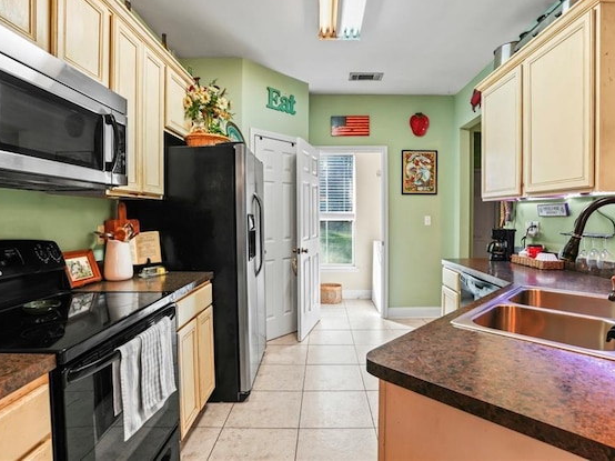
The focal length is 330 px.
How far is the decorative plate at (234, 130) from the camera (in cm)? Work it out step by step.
Opposite edges: (230, 121), (243, 142)
Real size ≈ 24.0 cm
Apparent size = sqrt((243 - 230)^2 + (142 - 121)^2) = 25 px
Depth = focal length * real size / apparent size = 330 * 24.0 / 25 = 316.8 cm
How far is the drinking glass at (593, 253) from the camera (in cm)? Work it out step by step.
Opposite edges: (595, 239), (590, 267)
Real size ≈ 17.1 cm
Apparent size = sqrt((595 - 590)^2 + (267 - 239)^2) = 28 px
Depth = focal length * real size / apparent size = 330 * 17.1 / 28 = 201.5 cm
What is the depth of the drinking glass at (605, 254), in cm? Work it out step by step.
Opposite edges: (602, 239), (609, 268)
Real size ≈ 17.4 cm
Apparent size = sqrt((609 - 602)^2 + (268 - 239)^2) = 30 px
Depth = focal length * real size / apparent size = 330 * 17.4 / 30 = 191.4 cm
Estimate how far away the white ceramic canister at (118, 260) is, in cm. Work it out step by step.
Opposite edges: (118, 240), (118, 281)
Real size ≈ 24.0 cm
Apparent size = 281 - 240 = 41 px
Depth = focal length * real size / apparent size = 330 * 24.0 / 41 = 193.2 cm
